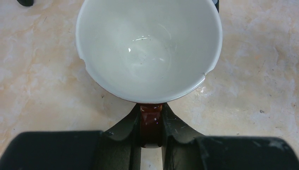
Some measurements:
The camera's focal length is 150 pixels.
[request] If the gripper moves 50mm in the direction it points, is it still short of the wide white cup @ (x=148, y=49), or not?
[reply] yes
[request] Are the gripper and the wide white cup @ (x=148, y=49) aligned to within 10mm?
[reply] no
